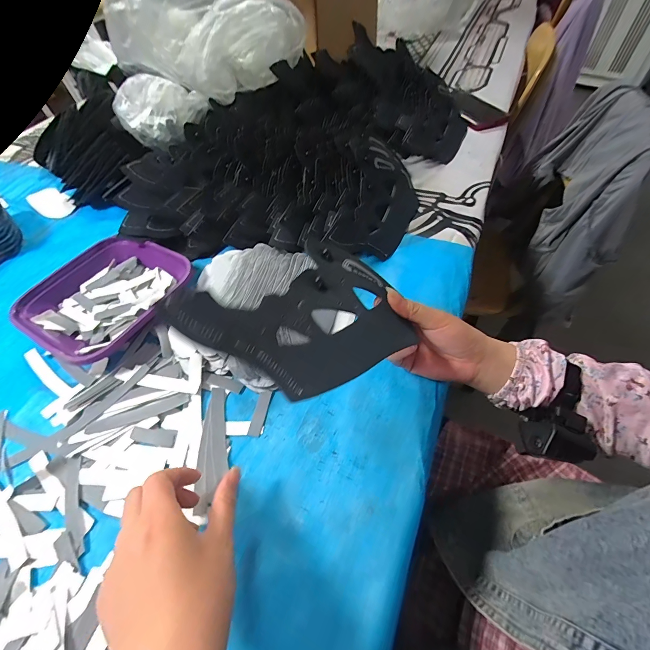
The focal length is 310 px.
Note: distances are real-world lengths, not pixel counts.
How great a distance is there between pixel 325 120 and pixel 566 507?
2.001 ft

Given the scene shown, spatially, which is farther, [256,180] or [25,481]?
[256,180]

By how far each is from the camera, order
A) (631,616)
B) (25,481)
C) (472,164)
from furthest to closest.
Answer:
(472,164) → (25,481) → (631,616)

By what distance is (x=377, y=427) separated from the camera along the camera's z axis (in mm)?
305

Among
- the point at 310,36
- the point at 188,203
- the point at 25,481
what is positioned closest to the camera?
the point at 25,481

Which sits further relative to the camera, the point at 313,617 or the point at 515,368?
the point at 515,368

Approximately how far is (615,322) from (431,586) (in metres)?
1.259

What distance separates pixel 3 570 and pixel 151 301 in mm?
273

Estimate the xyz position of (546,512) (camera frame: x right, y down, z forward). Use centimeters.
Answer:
(24.1, 20.4, 34.3)

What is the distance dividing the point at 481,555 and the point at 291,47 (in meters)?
0.723

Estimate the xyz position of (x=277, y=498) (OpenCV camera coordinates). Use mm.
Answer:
(-41, 152, 275)

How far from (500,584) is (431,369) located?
0.204 meters

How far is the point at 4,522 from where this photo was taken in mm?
281

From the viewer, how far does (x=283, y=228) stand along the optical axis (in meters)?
0.391

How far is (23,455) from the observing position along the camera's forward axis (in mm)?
313

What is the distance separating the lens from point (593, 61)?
893mm

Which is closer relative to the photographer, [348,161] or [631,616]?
[631,616]

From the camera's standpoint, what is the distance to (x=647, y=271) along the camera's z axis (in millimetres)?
1002

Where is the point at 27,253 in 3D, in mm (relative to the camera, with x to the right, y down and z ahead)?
(-463, -111, 489)

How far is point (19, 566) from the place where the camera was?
26.1 centimetres

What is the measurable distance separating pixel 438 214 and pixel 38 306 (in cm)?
54.3

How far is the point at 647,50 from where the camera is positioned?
0.900 metres

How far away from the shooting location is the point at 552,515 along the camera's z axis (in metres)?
0.340
